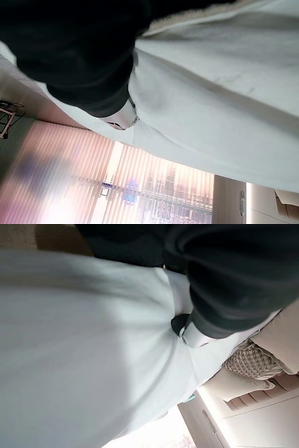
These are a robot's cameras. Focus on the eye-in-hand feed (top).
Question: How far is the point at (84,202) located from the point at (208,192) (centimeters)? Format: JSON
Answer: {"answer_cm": 137.7}

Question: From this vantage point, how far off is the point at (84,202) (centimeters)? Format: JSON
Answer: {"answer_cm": 168.2}

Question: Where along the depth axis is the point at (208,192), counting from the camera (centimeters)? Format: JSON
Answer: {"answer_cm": 158.2}

